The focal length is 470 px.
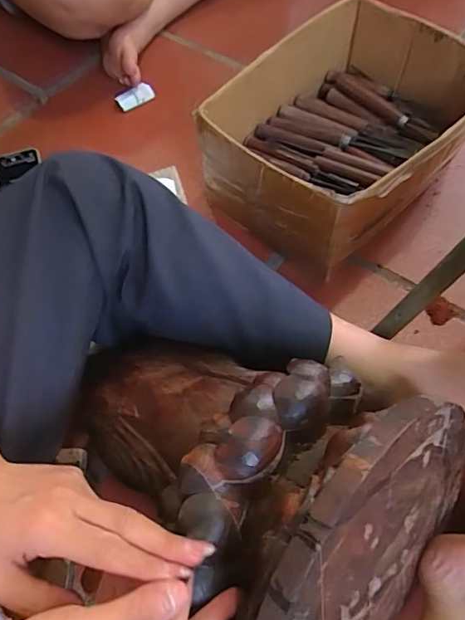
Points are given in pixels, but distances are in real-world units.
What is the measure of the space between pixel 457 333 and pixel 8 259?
19.54 inches

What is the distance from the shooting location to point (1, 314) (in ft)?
1.229

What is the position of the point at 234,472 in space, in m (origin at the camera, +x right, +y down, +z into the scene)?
(0.001, 0.104, 0.294)

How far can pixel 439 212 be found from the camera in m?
0.671

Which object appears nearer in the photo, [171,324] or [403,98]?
[171,324]

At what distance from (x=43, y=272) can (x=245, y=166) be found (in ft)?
0.865

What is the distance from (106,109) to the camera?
801mm

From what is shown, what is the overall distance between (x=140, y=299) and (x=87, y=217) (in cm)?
8.3

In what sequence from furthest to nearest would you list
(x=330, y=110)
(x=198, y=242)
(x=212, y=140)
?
1. (x=330, y=110)
2. (x=212, y=140)
3. (x=198, y=242)

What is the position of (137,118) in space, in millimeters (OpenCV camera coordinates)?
(-157, -315, 802)

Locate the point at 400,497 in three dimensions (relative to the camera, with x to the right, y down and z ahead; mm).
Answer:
(109, 122, 297)

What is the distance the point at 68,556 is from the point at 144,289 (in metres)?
0.232

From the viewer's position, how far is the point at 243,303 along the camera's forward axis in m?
0.416

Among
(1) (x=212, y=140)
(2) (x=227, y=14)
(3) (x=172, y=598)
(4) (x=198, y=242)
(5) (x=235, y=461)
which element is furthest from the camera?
(2) (x=227, y=14)

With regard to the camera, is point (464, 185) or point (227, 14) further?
point (227, 14)

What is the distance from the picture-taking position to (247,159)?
1.756ft

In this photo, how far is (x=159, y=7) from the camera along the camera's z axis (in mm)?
891

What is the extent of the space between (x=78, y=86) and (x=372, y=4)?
0.482m

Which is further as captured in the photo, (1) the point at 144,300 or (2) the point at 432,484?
(1) the point at 144,300

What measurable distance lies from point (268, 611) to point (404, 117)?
63.5cm

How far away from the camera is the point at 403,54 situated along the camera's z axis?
0.659 meters

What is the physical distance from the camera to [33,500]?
0.875 feet

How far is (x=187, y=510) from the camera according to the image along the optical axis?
293 mm
